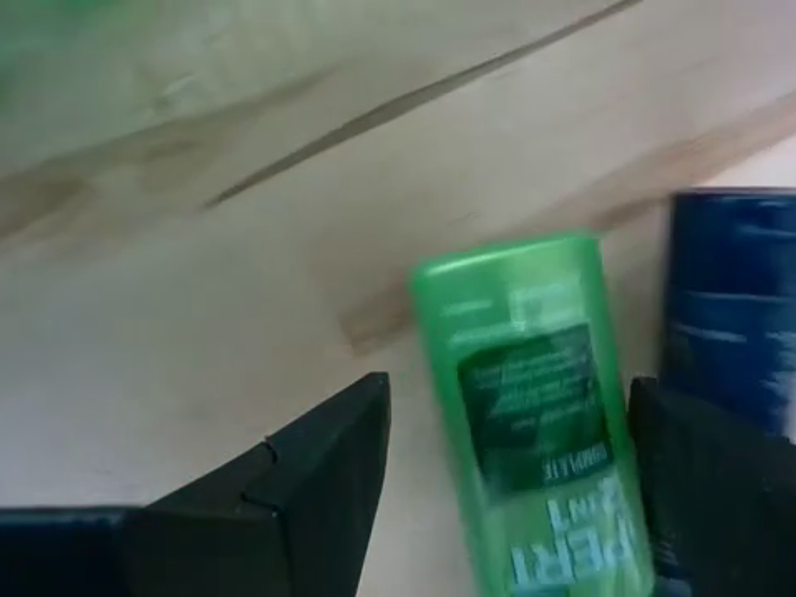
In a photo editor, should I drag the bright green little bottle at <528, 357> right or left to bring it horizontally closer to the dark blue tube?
right
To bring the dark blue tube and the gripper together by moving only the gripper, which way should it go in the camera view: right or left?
right
